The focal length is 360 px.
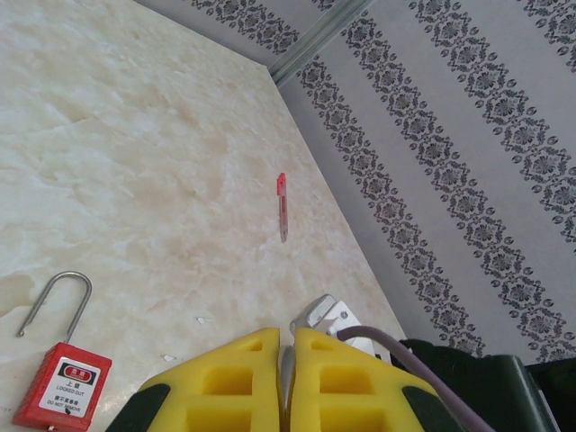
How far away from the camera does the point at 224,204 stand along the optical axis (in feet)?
1.499

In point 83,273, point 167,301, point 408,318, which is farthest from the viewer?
point 408,318

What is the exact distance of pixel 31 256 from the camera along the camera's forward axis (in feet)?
0.850

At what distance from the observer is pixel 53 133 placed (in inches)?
12.69

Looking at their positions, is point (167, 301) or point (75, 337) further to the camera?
point (167, 301)

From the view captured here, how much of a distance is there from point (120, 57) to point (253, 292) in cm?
34.0

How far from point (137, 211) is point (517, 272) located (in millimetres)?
628

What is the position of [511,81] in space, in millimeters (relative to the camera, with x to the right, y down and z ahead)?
(398, -238, 607)

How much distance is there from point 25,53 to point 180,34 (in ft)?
0.990

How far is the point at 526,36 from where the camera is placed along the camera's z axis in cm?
59.2

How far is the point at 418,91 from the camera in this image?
2.273 ft

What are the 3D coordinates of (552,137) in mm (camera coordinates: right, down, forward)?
(448, -136, 581)

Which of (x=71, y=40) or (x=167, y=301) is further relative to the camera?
(x=71, y=40)

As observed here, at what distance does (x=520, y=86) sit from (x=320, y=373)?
71.2cm

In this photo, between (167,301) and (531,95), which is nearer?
(167,301)

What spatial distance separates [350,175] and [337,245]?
0.205 m

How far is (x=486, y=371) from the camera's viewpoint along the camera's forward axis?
17.3 centimetres

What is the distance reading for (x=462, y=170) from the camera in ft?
2.161

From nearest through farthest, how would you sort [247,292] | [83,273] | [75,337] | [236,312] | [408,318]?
[75,337] < [83,273] < [236,312] < [247,292] < [408,318]

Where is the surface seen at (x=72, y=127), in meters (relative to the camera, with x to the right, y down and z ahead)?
(-0.204, -0.089, 0.341)

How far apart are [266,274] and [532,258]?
0.477 m

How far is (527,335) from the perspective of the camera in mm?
614

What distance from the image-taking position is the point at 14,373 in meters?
0.220
